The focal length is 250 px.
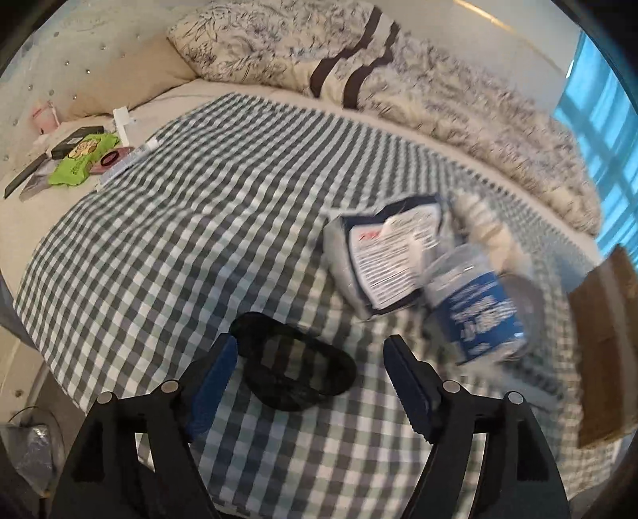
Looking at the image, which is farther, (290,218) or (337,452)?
(290,218)

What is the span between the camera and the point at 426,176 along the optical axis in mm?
328

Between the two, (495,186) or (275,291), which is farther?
(495,186)

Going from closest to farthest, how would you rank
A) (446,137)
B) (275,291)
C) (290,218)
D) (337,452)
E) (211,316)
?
(337,452) → (211,316) → (275,291) → (290,218) → (446,137)

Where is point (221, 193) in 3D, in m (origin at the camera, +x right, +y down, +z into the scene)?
(-0.097, -0.088, 0.249)

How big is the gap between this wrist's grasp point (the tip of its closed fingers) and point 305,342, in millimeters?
44

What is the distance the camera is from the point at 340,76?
0.437 meters

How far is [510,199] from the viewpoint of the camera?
352mm

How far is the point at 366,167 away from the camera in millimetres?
316

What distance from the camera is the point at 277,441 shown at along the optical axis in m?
0.131

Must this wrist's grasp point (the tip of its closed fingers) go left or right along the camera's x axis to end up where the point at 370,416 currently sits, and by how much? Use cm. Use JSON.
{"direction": "right", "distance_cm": 4.2}

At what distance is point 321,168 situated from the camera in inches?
11.65

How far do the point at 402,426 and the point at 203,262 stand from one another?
0.204 meters

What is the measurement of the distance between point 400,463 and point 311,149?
0.374 m

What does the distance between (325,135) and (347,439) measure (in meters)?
0.396

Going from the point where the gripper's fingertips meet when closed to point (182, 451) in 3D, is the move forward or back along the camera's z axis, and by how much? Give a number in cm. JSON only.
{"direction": "back", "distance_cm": 8.6}

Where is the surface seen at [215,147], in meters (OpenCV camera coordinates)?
(-0.131, -0.177, 0.294)

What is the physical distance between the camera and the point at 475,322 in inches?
5.29

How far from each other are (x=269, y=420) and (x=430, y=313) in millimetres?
157

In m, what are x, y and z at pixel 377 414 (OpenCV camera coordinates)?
(0.047, 0.097, 0.146)

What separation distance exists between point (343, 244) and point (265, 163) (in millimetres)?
187

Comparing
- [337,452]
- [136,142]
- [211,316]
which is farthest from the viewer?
[136,142]

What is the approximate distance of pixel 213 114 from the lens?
13.57 inches

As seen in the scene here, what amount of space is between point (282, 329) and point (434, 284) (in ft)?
0.386

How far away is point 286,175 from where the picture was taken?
278 mm

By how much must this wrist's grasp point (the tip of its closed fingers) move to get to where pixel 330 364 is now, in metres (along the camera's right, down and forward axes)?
(0.015, 0.029, 0.035)

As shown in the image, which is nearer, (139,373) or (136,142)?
(139,373)
